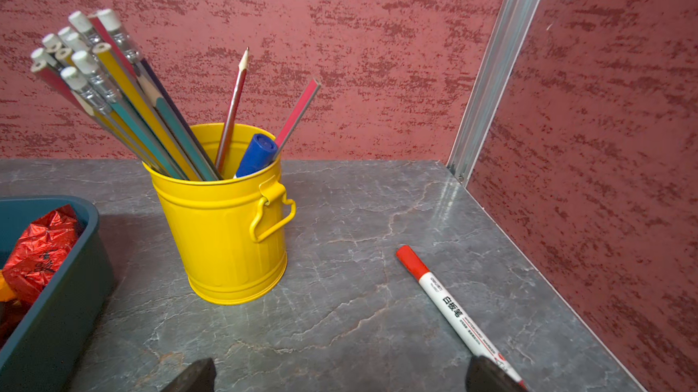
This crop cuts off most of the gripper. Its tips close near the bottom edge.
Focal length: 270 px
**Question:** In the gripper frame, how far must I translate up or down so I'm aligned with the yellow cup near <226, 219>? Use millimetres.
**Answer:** up 8

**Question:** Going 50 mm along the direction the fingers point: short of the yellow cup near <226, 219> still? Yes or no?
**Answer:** yes

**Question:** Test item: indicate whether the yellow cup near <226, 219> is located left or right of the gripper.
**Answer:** left

